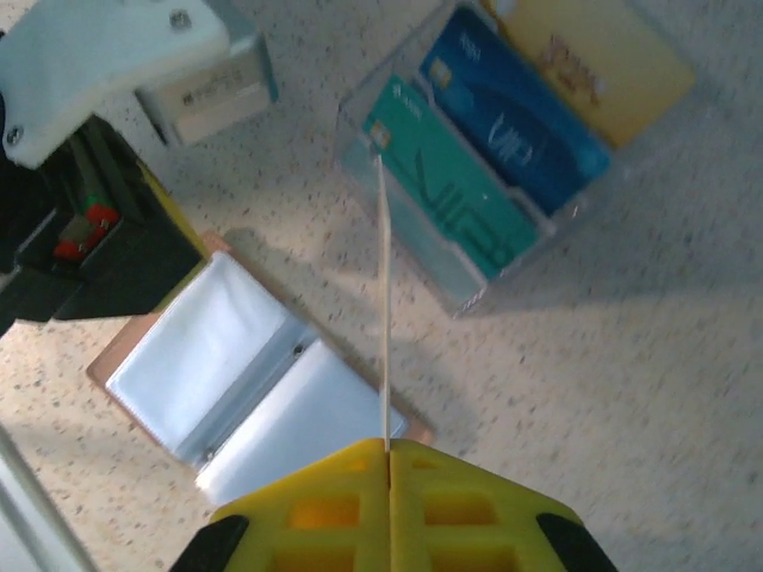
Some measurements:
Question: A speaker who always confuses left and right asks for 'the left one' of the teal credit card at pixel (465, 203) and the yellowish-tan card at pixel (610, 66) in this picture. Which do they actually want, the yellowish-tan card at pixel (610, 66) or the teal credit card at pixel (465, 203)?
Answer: the yellowish-tan card

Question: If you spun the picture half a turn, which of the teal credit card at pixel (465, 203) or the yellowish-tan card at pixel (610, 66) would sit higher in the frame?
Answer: the teal credit card

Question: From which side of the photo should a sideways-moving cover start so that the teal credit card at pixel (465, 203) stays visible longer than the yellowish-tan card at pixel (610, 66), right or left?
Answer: right

